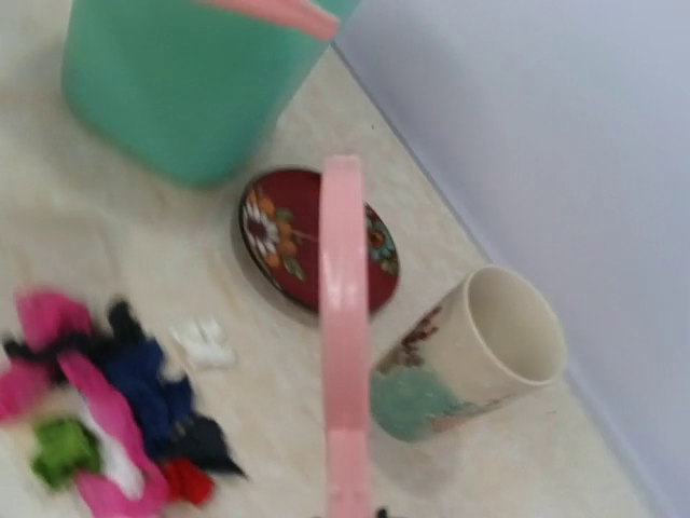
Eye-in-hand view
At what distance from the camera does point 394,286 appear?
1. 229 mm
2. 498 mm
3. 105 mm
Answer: 2
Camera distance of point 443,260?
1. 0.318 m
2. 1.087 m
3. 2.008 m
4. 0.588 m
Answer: 4
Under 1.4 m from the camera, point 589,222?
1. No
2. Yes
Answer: 2
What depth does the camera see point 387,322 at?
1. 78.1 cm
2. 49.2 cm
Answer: 2
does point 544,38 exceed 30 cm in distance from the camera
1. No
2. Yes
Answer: 2
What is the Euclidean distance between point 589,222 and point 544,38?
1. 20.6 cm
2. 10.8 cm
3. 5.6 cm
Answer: 1
